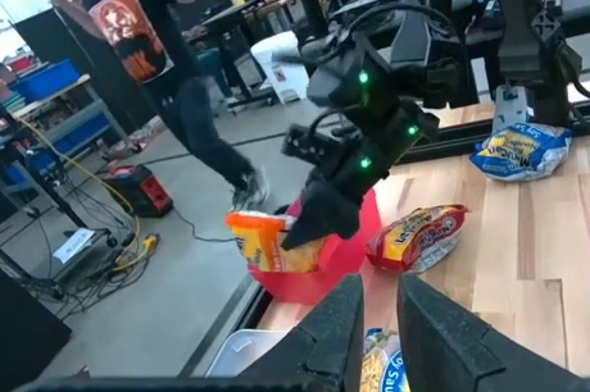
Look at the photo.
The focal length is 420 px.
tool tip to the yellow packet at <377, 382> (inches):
11
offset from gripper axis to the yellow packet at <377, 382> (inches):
right 1 / down 8
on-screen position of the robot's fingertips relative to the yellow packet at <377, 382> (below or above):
above
